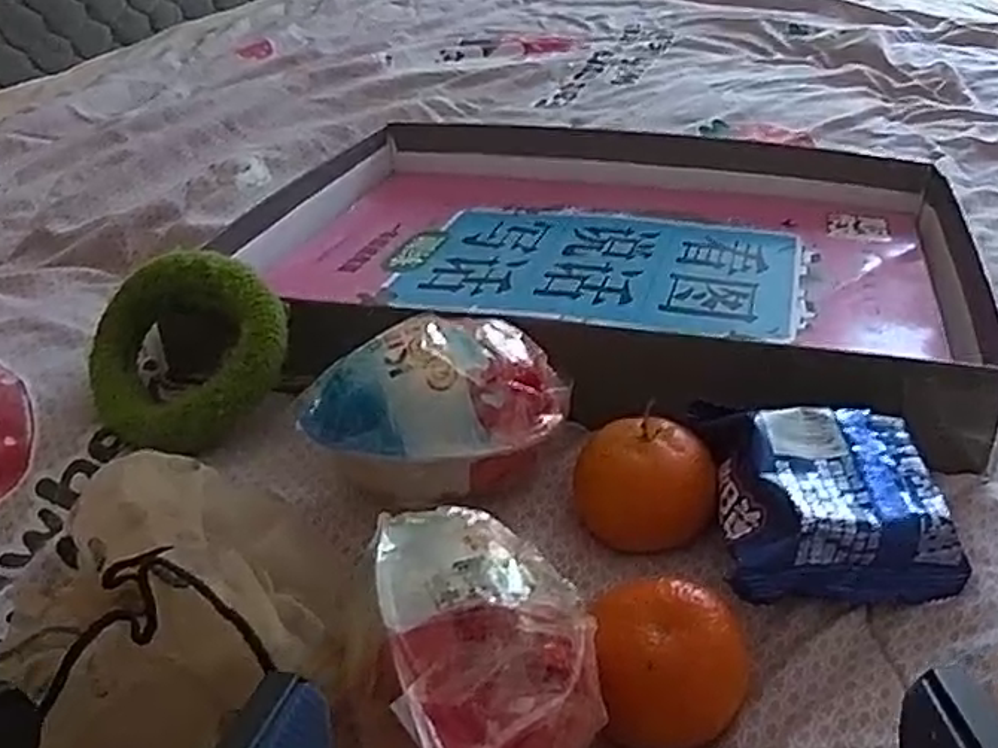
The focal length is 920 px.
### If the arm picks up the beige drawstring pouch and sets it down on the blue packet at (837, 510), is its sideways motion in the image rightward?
Yes.

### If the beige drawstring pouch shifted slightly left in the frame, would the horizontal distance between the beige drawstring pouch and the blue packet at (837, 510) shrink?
No.

